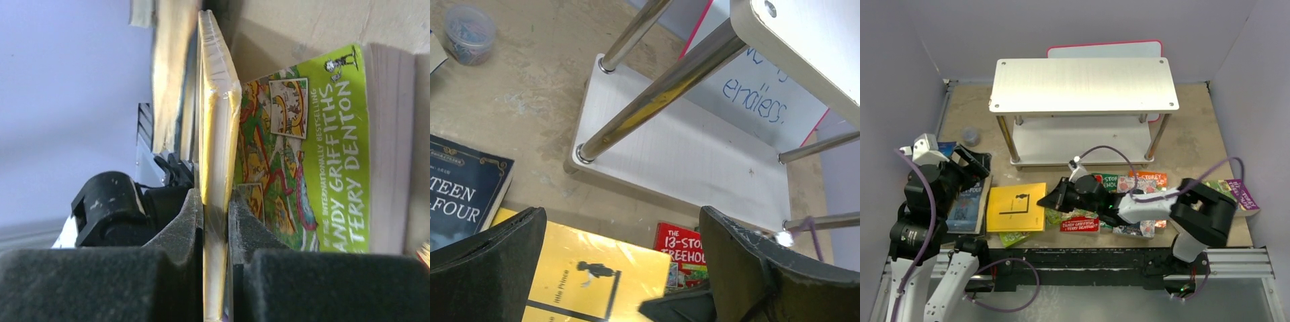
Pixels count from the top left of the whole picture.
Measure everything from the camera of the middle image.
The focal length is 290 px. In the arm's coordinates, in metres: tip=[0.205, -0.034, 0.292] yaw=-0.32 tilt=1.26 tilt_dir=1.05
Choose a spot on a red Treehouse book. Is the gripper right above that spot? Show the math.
Red Treehouse book: at (681, 251)
Spot straight below the gripper: (513, 250)
Offset right in the picture ≈ 0.262 m
Offset up in the picture ≈ 0.010 m
Picture right, in the arm's axes = (cos(yaw), sin(yaw)) = (cos(-0.32), sin(-0.32)) = (0.949, -0.315)
Picture up, in the arm's axes = (-sin(yaw), cos(yaw)) = (0.315, 0.949)
Move = offset right · picture right + offset up · picture up = 0.262 · (0.949, -0.315) + 0.010 · (0.315, 0.949) = (0.252, -0.073) m
New position = tip + move = (0.205, -0.034) + (0.252, -0.073) = (0.457, -0.107) m
Length of the move = √(0.252² + (-0.073)²) = 0.262 m
Lined up (within 0.02 m)? 0.262 ≥ 0.02, so no
